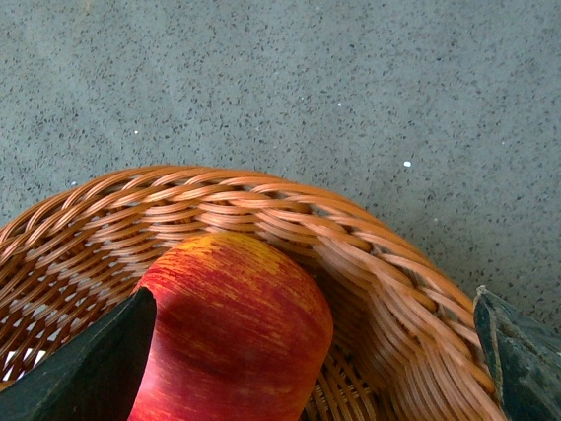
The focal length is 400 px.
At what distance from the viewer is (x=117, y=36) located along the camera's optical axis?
292 millimetres

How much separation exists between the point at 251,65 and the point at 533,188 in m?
0.189

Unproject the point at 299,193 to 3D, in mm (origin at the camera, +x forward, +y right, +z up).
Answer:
(142, 7, 6)

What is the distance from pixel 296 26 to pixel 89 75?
0.151 meters

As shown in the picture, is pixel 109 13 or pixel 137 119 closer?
pixel 137 119

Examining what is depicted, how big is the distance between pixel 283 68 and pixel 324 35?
0.135 ft

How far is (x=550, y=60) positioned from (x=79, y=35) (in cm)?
33.0

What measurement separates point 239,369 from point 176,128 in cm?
18.1

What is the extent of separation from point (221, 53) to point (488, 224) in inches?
8.00

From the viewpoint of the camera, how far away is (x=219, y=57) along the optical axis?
275 millimetres

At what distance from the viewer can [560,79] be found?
0.807ft

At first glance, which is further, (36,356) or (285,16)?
(285,16)

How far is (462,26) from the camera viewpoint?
27.1 centimetres

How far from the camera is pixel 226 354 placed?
107 millimetres

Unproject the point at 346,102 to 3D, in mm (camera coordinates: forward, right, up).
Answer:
(250, 42, 68)

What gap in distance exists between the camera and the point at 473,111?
0.789ft

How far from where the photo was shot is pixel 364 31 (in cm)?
27.6

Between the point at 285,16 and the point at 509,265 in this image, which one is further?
the point at 285,16

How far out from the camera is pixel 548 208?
0.693 feet

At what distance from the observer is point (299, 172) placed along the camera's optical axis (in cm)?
23.0

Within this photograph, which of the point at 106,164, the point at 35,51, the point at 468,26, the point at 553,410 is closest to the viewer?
the point at 553,410

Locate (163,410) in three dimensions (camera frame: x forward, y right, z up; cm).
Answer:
(10.6, -3.2, -5.5)

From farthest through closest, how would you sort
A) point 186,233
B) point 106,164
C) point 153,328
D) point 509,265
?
1. point 106,164
2. point 509,265
3. point 186,233
4. point 153,328
